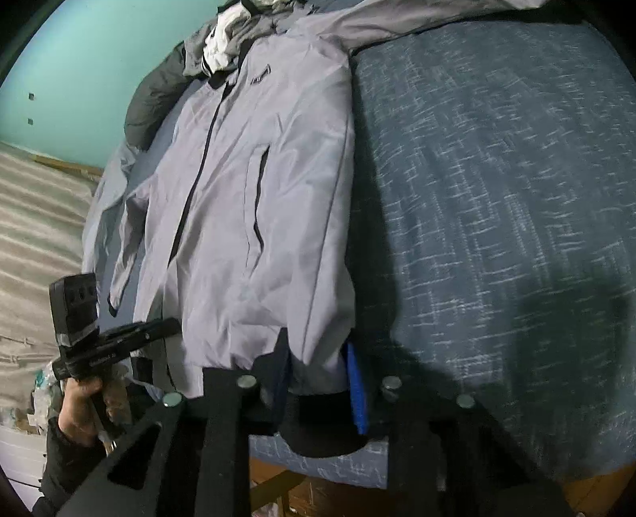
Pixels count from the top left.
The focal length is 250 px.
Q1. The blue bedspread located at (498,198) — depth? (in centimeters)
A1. Roughly 9.9 centimetres.

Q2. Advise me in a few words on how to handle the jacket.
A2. Grip the fabric gently, avoiding the zips.

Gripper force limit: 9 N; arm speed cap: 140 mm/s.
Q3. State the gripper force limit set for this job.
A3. The gripper force limit is 9 N.

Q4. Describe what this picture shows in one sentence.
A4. A light grey zip-up jacket lies spread out on a bed with a dark blue-grey patterned cover, while black gripper parts fill the bottom edge and a hand holds a black device at the left.

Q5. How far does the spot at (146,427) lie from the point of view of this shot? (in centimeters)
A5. Depth: 4.6 centimetres.

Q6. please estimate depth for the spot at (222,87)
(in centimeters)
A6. Roughly 40.6 centimetres from the viewpoint.

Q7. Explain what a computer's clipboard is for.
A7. It temporarily holds copied or cut data so that it can be pasted elsewhere.

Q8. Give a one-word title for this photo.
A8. Jacket

